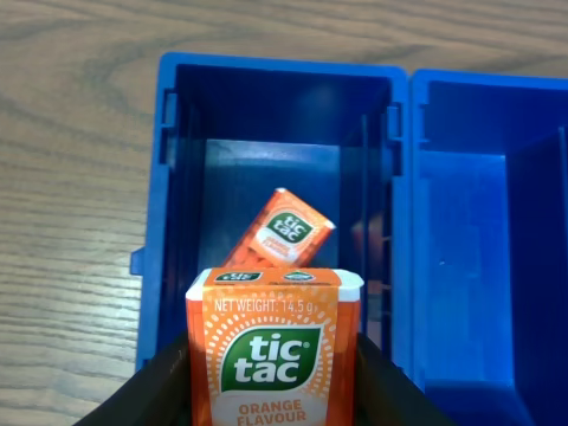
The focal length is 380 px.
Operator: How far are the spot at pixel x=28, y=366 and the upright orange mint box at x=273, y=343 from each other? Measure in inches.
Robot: 7.6
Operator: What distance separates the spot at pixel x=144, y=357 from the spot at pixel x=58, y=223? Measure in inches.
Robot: 4.8
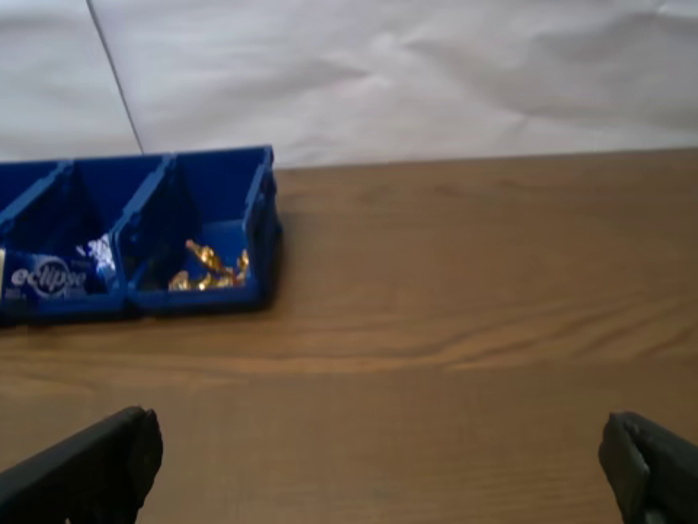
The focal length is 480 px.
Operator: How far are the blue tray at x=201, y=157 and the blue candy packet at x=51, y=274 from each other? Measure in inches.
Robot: 6.5
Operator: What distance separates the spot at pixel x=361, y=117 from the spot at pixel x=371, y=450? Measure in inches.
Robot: 15.8
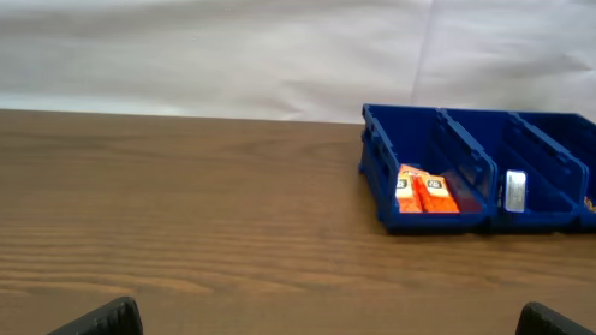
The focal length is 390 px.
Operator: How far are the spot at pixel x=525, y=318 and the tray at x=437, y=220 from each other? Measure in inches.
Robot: 11.5
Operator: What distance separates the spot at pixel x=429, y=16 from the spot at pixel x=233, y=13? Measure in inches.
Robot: 10.6
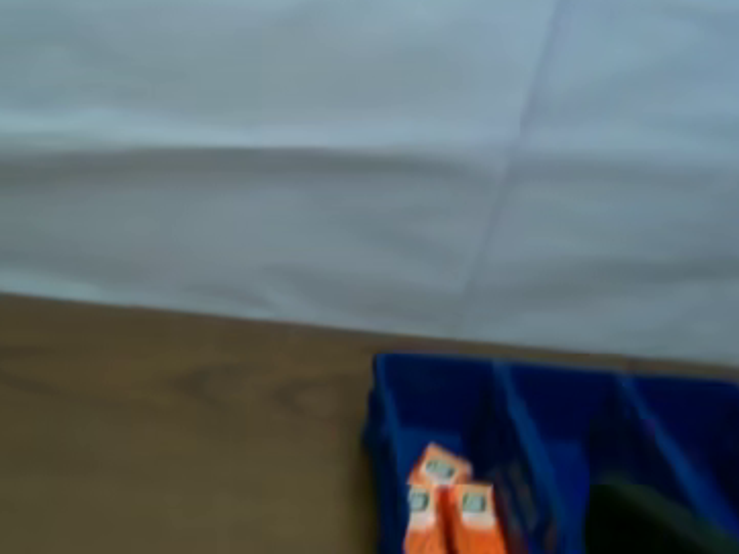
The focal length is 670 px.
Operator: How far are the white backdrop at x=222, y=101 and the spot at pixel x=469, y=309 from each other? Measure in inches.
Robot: 12.2
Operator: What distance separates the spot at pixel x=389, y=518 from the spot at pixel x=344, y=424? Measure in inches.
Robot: 5.2
